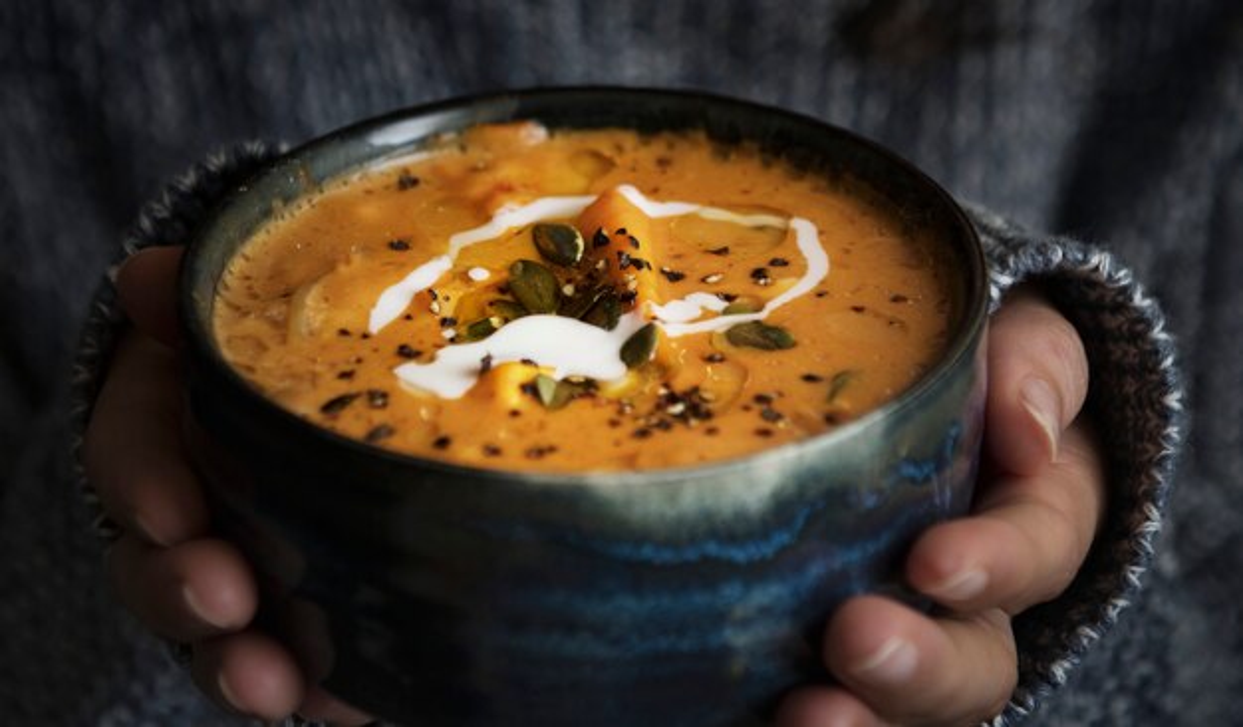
Along whichever side is longest, how long is the pumpkin soup at pixel column 584, row 302? Reply in plain English.
=> The physical length of the pumpkin soup at pixel column 584, row 302 comes to roughly 0.135 meters.
What would the white cream drizzle at pixel column 572, row 332 measure tip to tip? Reply in plain English.
=> The actual length of the white cream drizzle at pixel column 572, row 332 is close to 0.080 meters.
